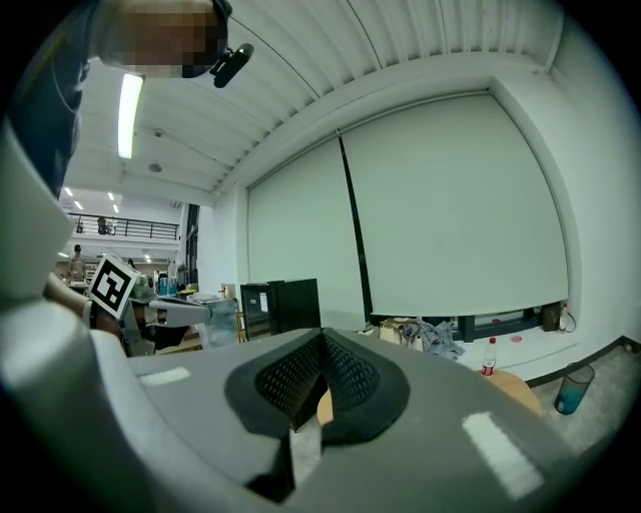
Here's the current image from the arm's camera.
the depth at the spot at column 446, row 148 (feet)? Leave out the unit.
2.9
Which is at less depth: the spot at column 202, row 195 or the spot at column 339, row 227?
spot at column 339, row 227
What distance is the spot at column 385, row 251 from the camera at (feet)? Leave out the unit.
3.9
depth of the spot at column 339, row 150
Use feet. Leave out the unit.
4.7
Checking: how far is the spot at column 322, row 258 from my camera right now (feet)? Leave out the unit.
4.9
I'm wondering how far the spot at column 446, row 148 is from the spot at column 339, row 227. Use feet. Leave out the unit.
3.9
